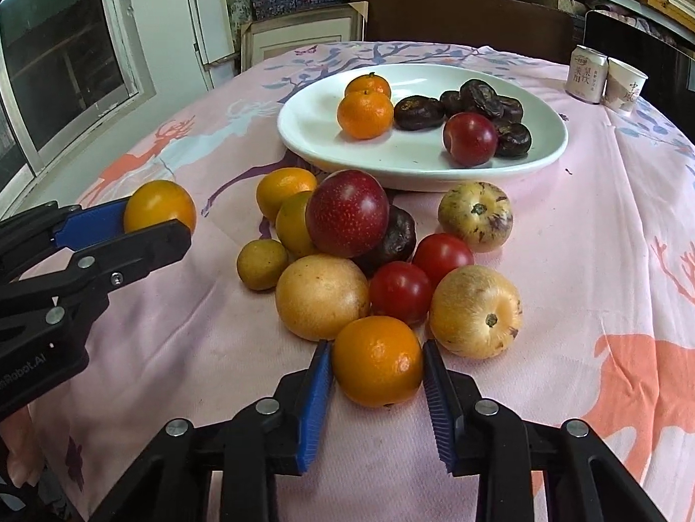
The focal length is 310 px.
[INFO] width of the orange mandarin at 376,361 in scene (millimetres): 33
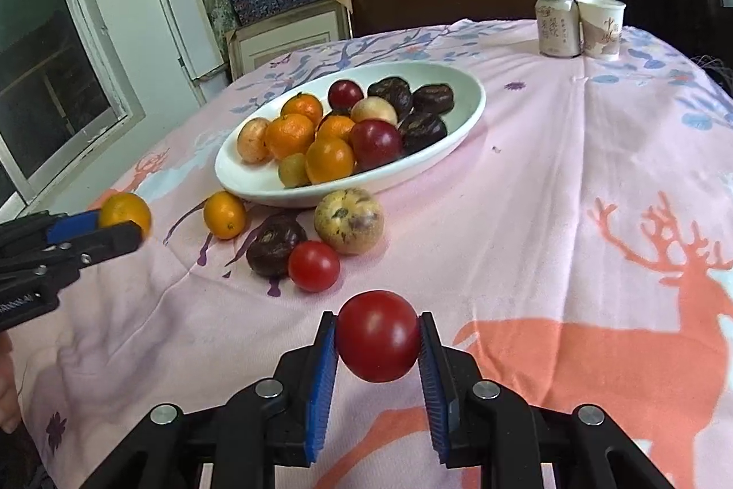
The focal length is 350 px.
[INFO] width of the speckled pale fruit at 348,220 in scene (millimetres): 40
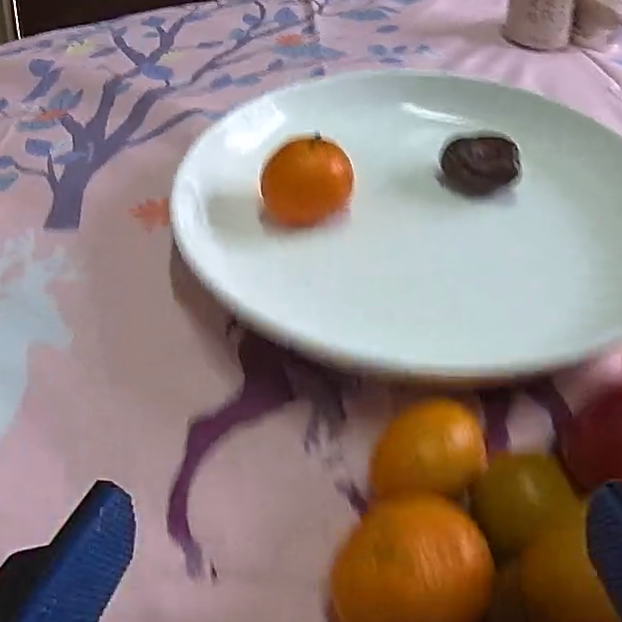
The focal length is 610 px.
[INFO] width of the dark wrinkled fruit at 478,162 in scene (millimetres): 44
